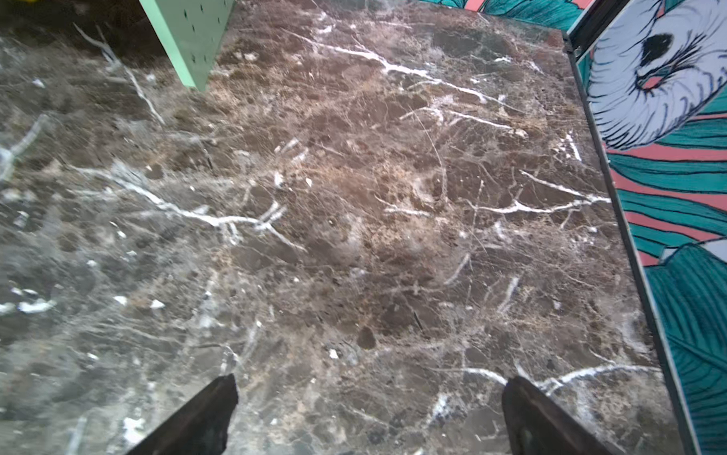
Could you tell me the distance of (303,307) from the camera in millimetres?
233

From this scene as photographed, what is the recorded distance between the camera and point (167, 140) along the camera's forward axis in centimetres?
27.8

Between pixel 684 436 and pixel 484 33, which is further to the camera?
pixel 484 33

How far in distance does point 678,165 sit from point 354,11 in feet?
1.493

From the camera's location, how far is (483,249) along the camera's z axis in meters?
0.276

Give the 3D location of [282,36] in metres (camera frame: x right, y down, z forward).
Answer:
(-0.102, -0.228, 0.354)

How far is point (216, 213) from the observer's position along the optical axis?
256 mm

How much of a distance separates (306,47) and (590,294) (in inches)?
16.67

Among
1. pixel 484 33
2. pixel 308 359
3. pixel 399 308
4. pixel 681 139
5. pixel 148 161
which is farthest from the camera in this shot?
pixel 484 33

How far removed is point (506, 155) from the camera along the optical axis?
32.8cm

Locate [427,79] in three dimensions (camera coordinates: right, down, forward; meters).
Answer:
(0.085, -0.182, 0.359)

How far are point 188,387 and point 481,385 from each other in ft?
0.776

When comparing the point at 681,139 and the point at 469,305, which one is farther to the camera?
the point at 681,139

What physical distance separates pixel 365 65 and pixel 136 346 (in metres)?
0.364

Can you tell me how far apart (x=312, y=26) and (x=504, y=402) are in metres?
0.429

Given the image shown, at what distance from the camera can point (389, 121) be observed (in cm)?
32.4

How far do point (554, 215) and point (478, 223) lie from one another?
0.097 m

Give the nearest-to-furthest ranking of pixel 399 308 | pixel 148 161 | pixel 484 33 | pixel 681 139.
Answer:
pixel 399 308, pixel 148 161, pixel 681 139, pixel 484 33

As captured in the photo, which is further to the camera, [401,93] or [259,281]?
[401,93]

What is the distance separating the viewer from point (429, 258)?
265mm

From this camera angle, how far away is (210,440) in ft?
0.269

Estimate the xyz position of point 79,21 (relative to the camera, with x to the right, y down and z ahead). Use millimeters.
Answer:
(-322, -220, 322)

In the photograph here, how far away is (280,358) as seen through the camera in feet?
0.710
